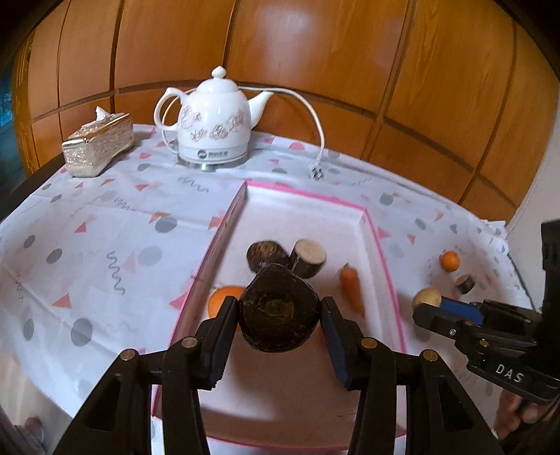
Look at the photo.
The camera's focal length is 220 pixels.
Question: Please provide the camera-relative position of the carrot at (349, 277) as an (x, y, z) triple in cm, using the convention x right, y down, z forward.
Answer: (7.5, 3.6, 21.6)

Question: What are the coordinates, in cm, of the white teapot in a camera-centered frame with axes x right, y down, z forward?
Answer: (-10.5, -21.1, 31.6)

